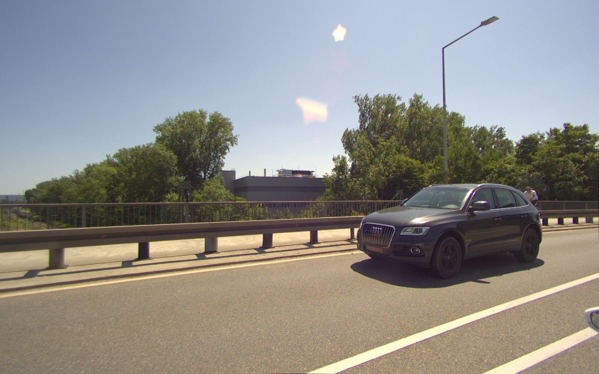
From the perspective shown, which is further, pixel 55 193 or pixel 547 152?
pixel 55 193

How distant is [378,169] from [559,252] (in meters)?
41.1

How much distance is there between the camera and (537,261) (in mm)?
6498

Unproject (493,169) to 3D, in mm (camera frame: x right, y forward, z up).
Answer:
(24638, 39564, 2513)

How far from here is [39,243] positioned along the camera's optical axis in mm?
4951

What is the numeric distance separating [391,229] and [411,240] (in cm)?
40

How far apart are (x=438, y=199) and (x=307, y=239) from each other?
346cm

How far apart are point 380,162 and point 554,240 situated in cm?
3537

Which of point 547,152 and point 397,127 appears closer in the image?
point 547,152

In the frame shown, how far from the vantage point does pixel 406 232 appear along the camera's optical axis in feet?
18.3

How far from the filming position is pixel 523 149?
110ft

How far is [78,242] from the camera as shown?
5.22 metres

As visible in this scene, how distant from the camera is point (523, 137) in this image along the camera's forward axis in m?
33.4

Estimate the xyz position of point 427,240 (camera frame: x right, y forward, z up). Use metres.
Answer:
(2.19, 5.33, -0.86)

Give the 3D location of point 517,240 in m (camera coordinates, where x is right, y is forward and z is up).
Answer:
(4.58, 6.53, -1.06)

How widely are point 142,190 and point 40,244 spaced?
83.2 metres

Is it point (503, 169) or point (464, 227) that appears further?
point (503, 169)

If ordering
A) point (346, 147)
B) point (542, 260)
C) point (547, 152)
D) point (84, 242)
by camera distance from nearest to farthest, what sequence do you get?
1. point (84, 242)
2. point (542, 260)
3. point (547, 152)
4. point (346, 147)

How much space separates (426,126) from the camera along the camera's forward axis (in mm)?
68198

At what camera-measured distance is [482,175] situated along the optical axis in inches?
1743

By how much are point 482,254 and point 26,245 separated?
8775 millimetres

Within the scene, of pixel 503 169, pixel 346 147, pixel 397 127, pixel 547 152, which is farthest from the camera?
pixel 346 147

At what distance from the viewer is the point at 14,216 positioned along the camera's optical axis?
7009 millimetres
